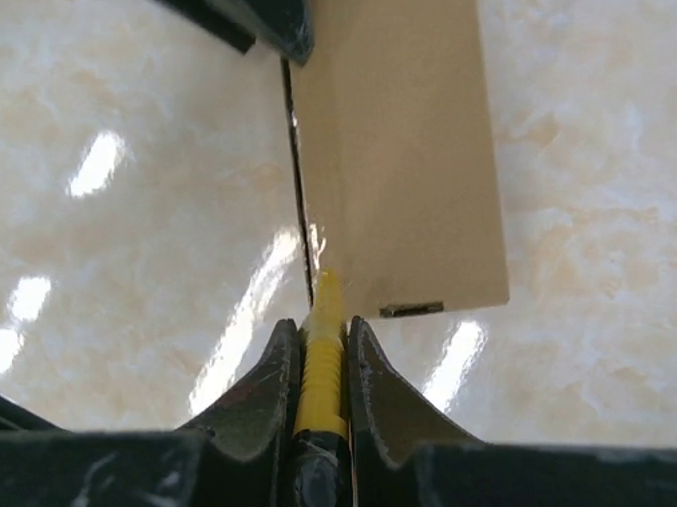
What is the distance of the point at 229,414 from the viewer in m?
0.084

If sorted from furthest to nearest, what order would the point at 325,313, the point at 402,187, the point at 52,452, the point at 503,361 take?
the point at 503,361 → the point at 402,187 → the point at 325,313 → the point at 52,452

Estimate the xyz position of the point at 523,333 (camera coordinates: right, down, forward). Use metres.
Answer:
(0.105, 0.046, 0.295)

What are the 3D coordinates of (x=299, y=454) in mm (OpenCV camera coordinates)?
(-7, 33, 87)

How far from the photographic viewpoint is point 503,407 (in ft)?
0.963

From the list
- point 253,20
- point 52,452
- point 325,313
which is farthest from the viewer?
point 253,20

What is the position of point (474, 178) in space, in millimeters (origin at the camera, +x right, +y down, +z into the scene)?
(63, -35, 243)

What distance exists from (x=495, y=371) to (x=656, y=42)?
212 mm

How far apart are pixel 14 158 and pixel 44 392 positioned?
13.3cm

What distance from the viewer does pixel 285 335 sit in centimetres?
12.8

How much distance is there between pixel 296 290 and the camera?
294 mm

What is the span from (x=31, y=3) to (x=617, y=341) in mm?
385

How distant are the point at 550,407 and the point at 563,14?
0.226m

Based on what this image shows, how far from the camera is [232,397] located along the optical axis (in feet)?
0.300

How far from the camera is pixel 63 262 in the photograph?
29.4 cm

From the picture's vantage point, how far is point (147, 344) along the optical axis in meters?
0.293

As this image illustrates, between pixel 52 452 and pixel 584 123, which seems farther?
pixel 584 123

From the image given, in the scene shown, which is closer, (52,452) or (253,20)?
(52,452)

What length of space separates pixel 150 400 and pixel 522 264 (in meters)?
0.223

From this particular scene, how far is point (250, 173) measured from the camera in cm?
29.6

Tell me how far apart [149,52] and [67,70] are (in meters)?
0.047

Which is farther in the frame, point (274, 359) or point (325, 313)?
point (325, 313)

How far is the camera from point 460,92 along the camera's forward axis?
9.63 inches
